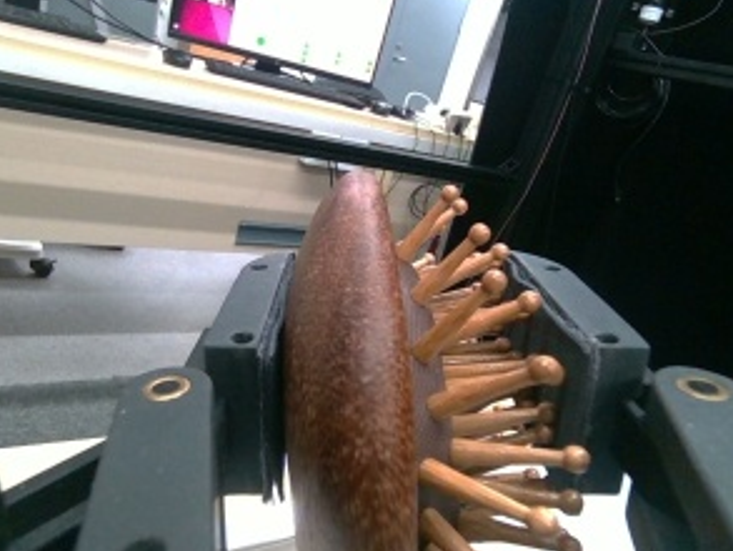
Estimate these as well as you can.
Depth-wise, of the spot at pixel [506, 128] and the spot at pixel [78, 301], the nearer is the spot at pixel [506, 128].
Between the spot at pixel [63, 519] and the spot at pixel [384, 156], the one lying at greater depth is the spot at pixel [384, 156].
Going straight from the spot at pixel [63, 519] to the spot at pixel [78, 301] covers 168.0 cm.
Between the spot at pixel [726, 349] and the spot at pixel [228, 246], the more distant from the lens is the spot at pixel [228, 246].
